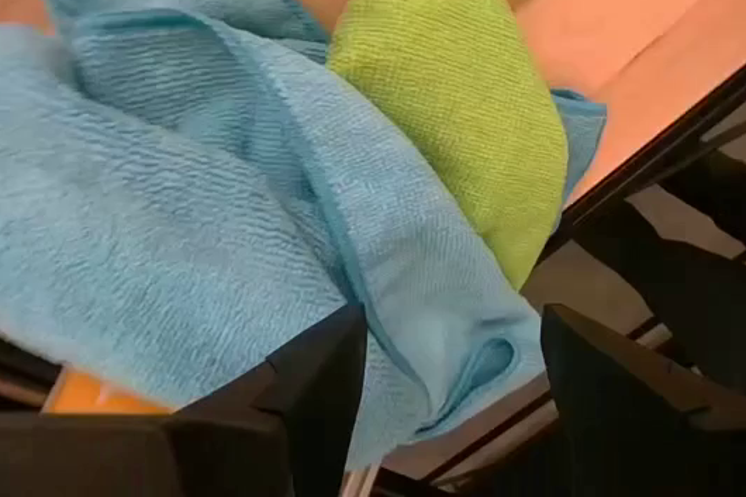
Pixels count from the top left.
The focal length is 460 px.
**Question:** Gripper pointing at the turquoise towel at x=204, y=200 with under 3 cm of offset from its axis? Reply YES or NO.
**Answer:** NO.

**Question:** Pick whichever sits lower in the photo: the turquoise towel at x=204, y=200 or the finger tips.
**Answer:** In the photo, the finger tips appear lower than the turquoise towel at x=204, y=200.

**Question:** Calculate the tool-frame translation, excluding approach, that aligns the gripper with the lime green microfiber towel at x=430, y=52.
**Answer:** It's 0.6 cm to the left and 6.4 cm up.

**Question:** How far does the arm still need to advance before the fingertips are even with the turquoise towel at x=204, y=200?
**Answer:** That'd be 1.6 cm.

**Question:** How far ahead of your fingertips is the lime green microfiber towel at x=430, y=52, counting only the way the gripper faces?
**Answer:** That'd be 6.6 cm.

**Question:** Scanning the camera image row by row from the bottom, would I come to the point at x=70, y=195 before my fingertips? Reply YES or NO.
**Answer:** NO.

